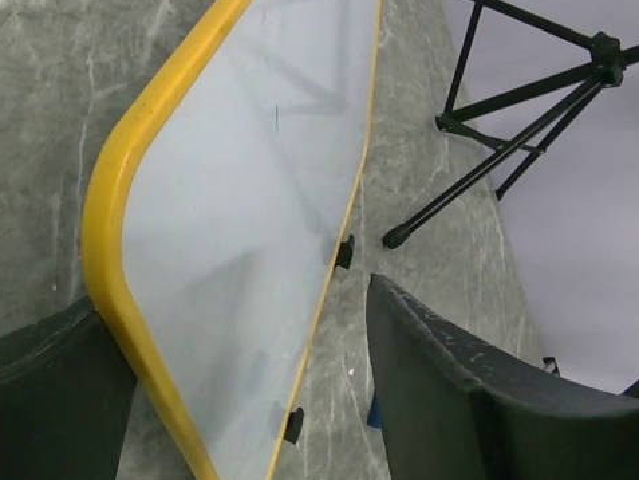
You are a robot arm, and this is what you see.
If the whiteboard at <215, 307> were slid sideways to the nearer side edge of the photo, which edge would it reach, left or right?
left

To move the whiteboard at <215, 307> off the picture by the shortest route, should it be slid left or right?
left

